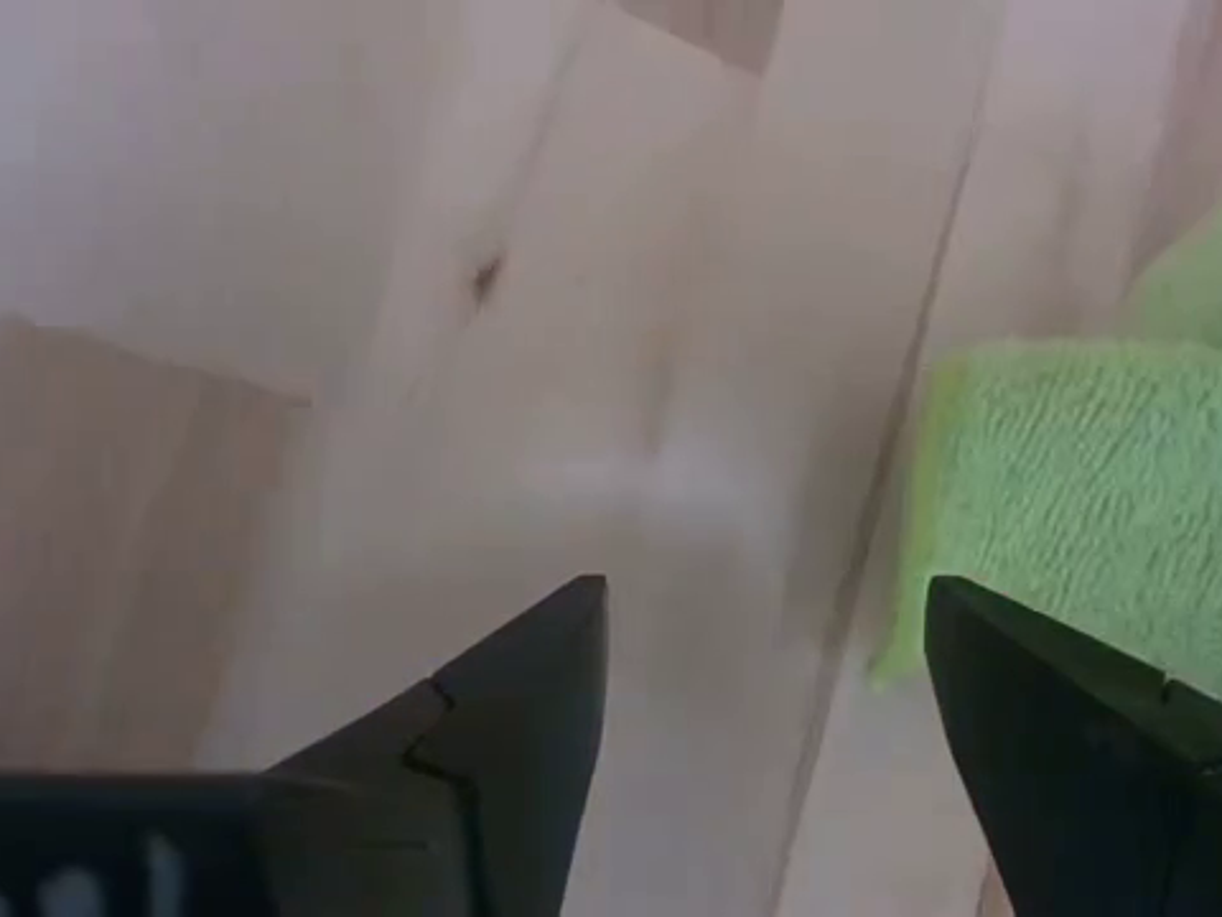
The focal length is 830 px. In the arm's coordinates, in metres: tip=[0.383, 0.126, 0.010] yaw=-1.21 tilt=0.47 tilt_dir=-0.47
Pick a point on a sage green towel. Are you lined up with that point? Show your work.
Sage green towel: pixel (1210, 482)
Going straight down, the gripper lands at: (707, 573)
Offset right in the image ≈ 0.069 m
Offset up in the image ≈ 0.015 m
Image right, in the arm's axes = (cos(yaw), sin(yaw)) = (cos(-1.21), sin(-1.21)) = (0.353, -0.936)
Image up, in the arm's axes = (-sin(yaw), cos(yaw)) = (0.936, 0.353)
Move = offset right * image right + offset up * image up = 0.069 * (0.353, -0.936) + 0.015 * (0.936, 0.353) = (0.038, -0.059) m
Target = tip + move = (0.383, 0.126) + (0.038, -0.059) = (0.421, 0.067) m
Length of the move = sqrt(0.038^2 + (-0.059)^2) = 0.070 m
Lined up (within 0.02 m)? 0.070 >= 0.02, so no
